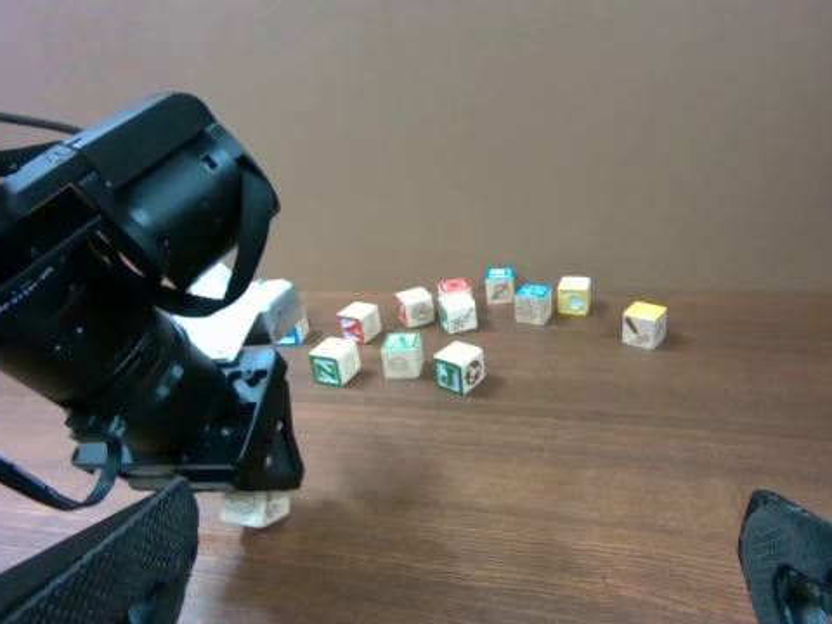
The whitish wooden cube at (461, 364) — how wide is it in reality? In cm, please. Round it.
4 cm

